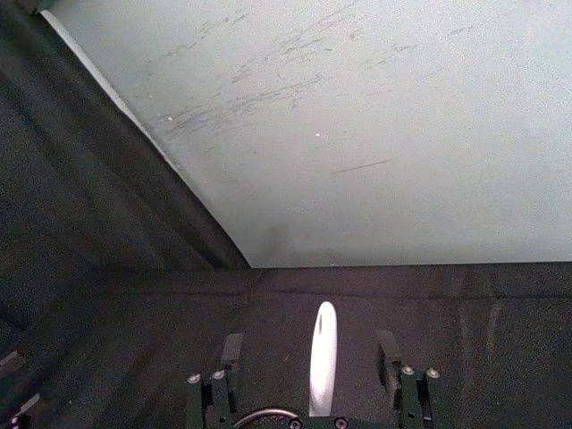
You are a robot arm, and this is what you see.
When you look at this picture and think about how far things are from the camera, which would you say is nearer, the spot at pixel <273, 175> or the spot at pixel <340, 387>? the spot at pixel <340, 387>
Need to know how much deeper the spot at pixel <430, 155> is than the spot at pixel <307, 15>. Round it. 8 centimetres
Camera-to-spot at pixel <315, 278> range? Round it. 43 centimetres
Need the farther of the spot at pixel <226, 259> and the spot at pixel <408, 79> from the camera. the spot at pixel <226, 259>
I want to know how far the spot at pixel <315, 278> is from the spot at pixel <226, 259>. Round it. 62 centimetres
